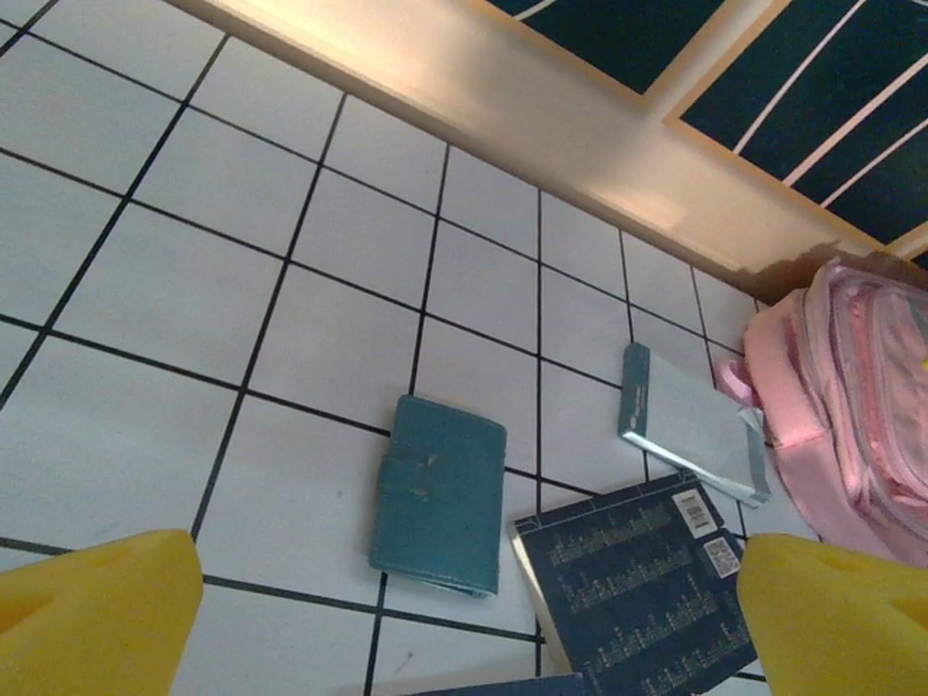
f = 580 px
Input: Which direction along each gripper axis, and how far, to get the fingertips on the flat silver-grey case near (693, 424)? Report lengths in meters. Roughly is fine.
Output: Right by 0.19m / down by 0.19m / forward by 0.33m.
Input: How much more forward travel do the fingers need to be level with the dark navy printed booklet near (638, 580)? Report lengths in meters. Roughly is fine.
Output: 0.20m.
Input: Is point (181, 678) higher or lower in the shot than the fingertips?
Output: Lower.
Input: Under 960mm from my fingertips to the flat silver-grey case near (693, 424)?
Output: Yep.
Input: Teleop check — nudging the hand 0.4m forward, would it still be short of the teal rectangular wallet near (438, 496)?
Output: Nope.
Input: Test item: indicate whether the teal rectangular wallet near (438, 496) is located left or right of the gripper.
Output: Left.
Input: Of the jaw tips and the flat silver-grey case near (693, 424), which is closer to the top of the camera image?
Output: The flat silver-grey case near (693, 424).
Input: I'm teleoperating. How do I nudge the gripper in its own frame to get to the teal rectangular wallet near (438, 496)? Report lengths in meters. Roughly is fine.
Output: Left by 0.02m / down by 0.15m / forward by 0.19m.
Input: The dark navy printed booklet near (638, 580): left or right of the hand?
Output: Right.
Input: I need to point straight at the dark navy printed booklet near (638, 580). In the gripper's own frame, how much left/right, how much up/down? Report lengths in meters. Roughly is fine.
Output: Right by 0.11m / down by 0.23m.
